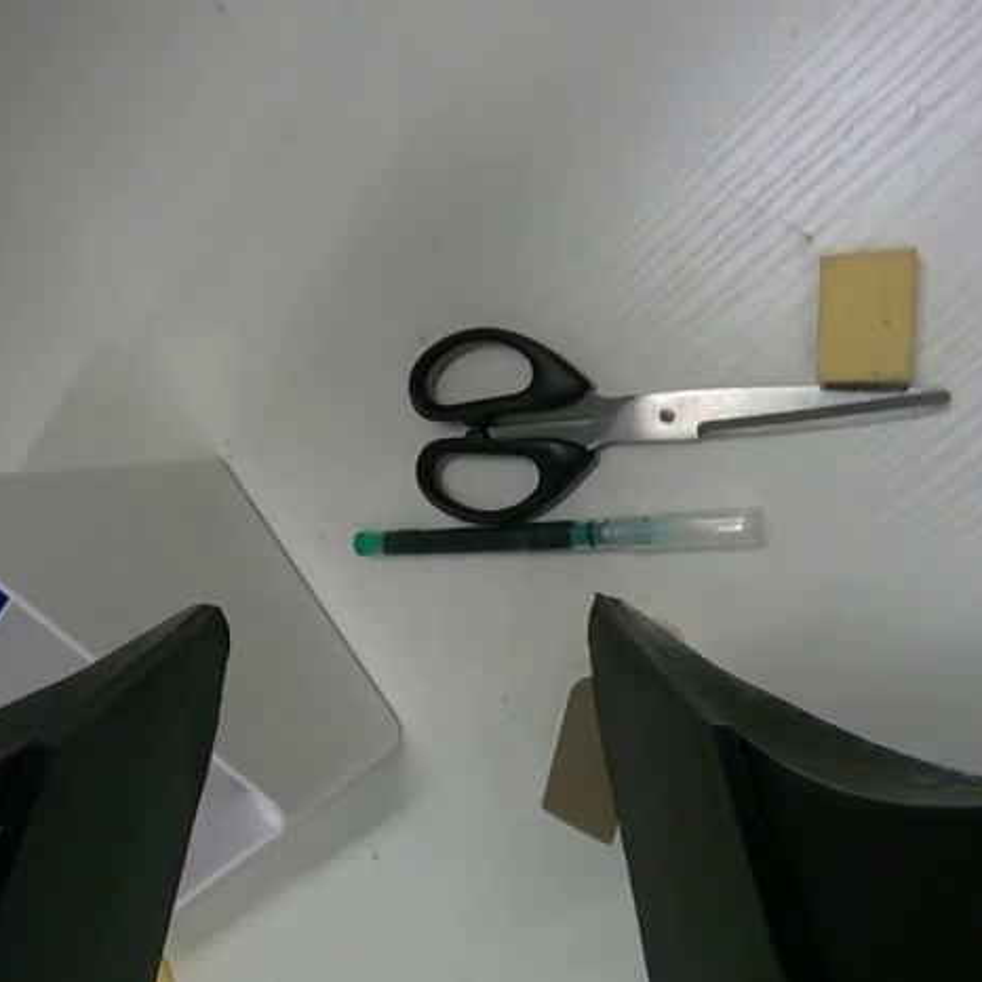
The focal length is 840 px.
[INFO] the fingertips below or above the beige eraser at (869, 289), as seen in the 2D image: below
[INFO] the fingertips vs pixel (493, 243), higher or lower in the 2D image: lower
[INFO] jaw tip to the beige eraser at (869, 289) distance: 5.9 inches
